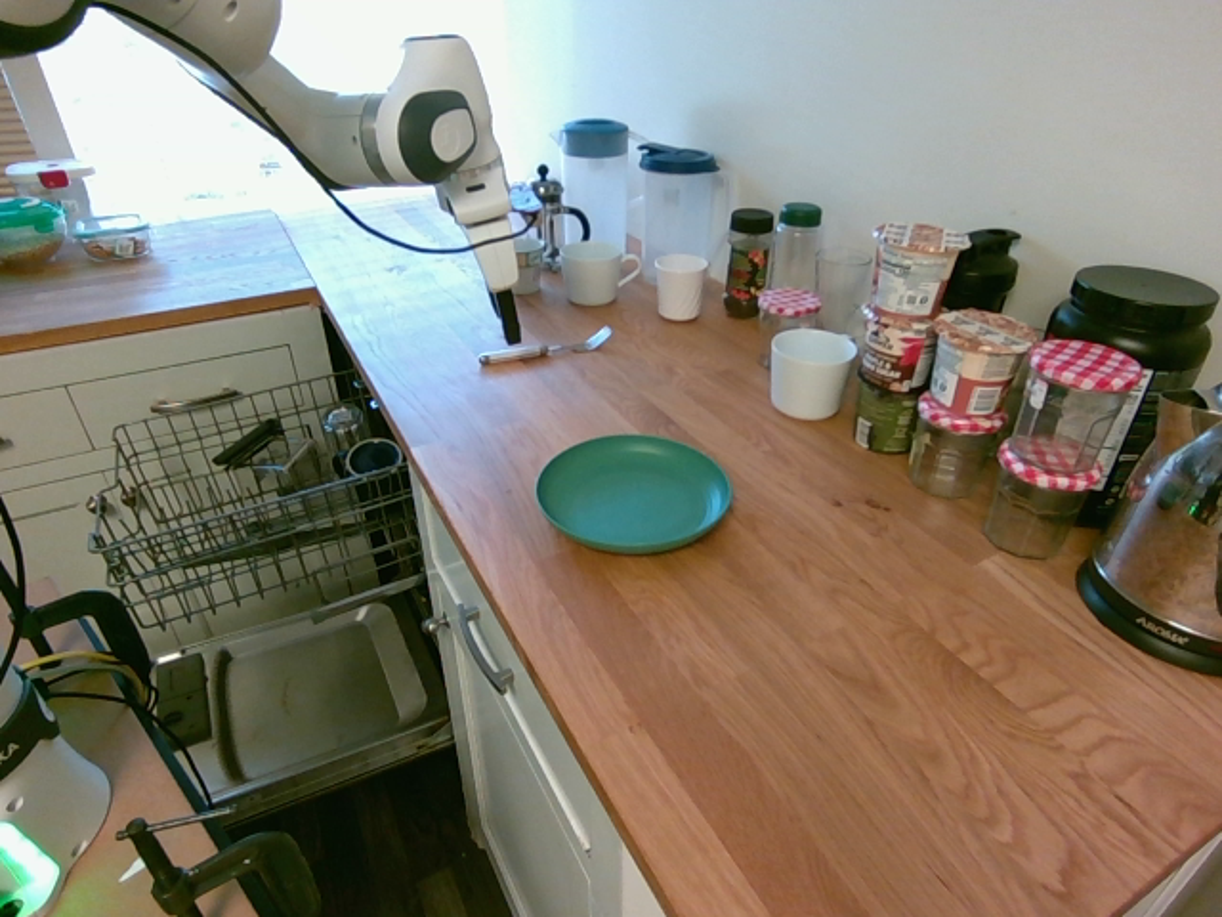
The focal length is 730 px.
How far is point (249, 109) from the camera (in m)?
0.686
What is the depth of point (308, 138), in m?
0.749
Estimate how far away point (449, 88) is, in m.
0.753
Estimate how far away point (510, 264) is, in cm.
83.7
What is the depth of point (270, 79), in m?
0.686
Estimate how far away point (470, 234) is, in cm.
81.5
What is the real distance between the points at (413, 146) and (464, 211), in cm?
9.8
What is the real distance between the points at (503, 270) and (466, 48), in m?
0.229
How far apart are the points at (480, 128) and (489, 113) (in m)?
0.024
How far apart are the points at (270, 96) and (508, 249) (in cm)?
26.8
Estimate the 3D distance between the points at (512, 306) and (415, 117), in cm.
25.4
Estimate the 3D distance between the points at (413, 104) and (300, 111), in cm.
11.8
